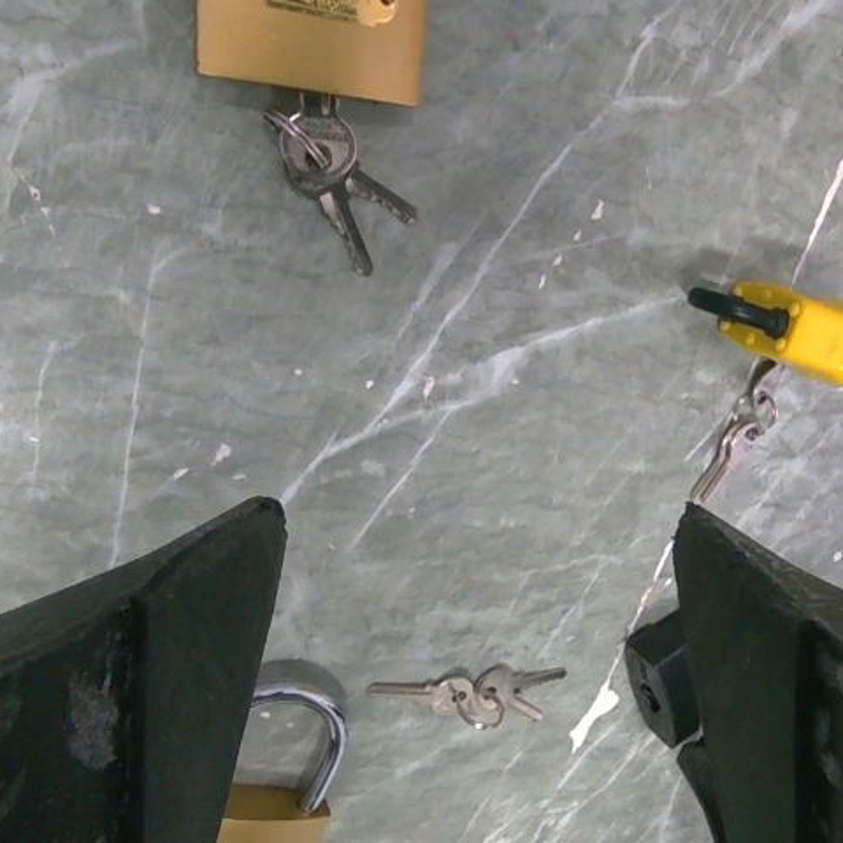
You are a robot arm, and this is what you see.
**Question:** Is the black padlock at pixel <657, 671> left or right of the fingertips from this viewpoint?
A) right
B) left
**Answer:** A) right

**Question:** Straight-line from the fingertips, is the yellow padlock at pixel <808, 332> at most 74 mm away?
A) No
B) Yes
**Answer:** A) No

**Question:** moving the gripper 20 mm forward: do the fingertips end up past the silver key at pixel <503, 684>?
A) Yes
B) No
**Answer:** B) No

**Question:** Which direction, right or left, gets the yellow padlock at pixel <808, 332> over to the silver key?
A) right
B) left
**Answer:** B) left

**Question:** Which way, up or down in the image, would the yellow padlock at pixel <808, 332> have to slide to end up at the black padlock at pixel <657, 671>?
A) down
B) up
**Answer:** A) down

**Question:** To land on the silver key, should the yellow padlock at pixel <808, 332> move up or down on screen?
A) up
B) down
**Answer:** B) down

**Question:** Will the fingertips stop short of the black padlock at pixel <657, 671> if the gripper is pushed forward 70 mm?
A) Yes
B) No
**Answer:** B) No

